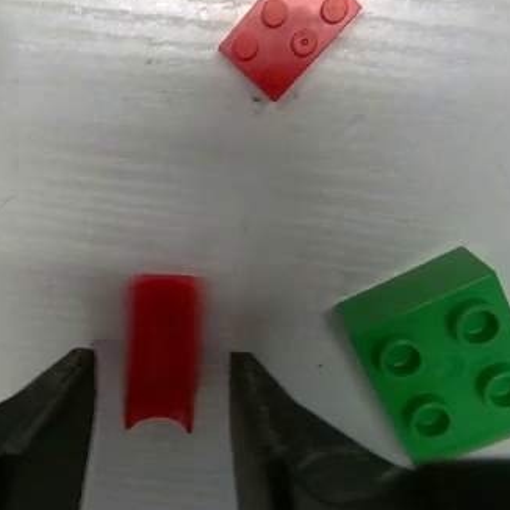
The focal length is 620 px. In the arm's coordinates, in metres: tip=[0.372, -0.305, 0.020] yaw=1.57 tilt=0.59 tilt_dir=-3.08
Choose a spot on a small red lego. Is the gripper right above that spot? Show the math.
Small red lego: at (307, 7)
Spot straight below the gripper: (160, 364)
Gap right in the image ≈ 0.030 m
Gap up in the image ≈ 0.078 m
Image right, in the arm's axes = (cos(yaw), sin(yaw)) = (cos(1.57), sin(1.57)) = (0.001, 1.000)
Image up, in the arm's axes = (-sin(yaw), cos(yaw)) = (-1.000, 0.001)
Move = gap right × image right + gap up × image up = 0.030 × (0.001, 1.000) + 0.078 × (-1.000, 0.001) = (-0.078, 0.030) m
Goal = tip + move = (0.372, -0.305) + (-0.078, 0.030) = (0.294, -0.275) m
Distance to move = √((-0.078)² + 0.030²) = 0.084 m
Lined up (within 0.02 m)? 0.084 ≥ 0.02, so no
